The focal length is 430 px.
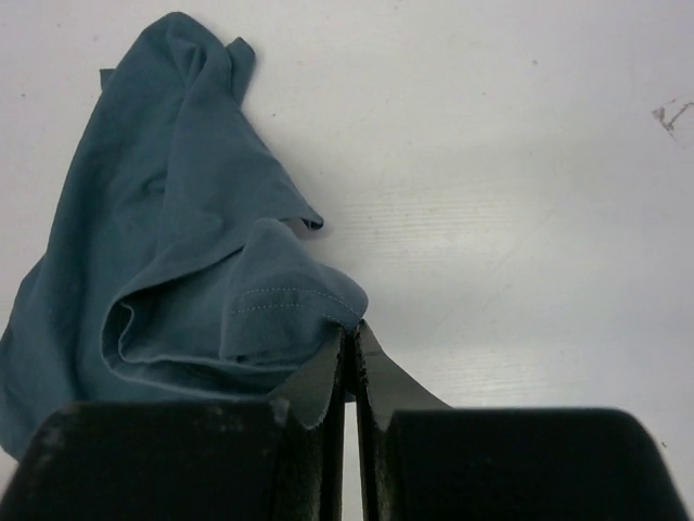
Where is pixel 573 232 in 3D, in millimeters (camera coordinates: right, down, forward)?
(200, -32, 390)

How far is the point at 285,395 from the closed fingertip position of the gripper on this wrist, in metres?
0.067

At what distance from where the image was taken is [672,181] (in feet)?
1.252

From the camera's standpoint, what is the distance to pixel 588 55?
38.8cm

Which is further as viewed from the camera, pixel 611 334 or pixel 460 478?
pixel 611 334

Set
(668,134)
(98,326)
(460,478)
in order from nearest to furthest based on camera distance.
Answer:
(460,478)
(668,134)
(98,326)

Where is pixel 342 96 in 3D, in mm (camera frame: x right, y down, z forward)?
(-13, -165, 410)

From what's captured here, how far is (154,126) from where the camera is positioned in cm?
41.9

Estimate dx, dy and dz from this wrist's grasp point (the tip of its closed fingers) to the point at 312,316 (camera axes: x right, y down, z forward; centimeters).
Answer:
(-1.4, -0.1, 0.1)

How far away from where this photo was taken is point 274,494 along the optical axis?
0.032m

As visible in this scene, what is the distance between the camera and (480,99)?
1.304 ft

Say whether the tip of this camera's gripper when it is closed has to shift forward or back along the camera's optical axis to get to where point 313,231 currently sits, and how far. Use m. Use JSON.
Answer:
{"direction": "forward", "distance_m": 0.263}

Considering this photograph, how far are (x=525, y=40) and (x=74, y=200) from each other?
1.500 feet

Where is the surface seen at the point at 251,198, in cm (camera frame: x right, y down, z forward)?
(-9.5, -6.3, 38.6)

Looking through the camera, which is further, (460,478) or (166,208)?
(166,208)

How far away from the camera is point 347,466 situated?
91 mm

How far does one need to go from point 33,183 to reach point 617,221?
0.580 m

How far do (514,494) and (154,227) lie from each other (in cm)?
44.5

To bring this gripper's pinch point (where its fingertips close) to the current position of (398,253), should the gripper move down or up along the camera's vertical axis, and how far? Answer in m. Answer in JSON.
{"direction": "up", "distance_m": 0.031}

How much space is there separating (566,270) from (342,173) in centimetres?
22.8

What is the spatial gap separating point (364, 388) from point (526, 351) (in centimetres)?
34.6

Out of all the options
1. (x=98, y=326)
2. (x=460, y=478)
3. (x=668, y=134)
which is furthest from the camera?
(x=98, y=326)

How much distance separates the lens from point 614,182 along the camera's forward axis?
1.268 ft

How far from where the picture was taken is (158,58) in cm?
41.1

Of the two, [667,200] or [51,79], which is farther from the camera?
[51,79]

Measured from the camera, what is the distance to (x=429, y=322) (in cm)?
40.2

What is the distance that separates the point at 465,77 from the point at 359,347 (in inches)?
14.20
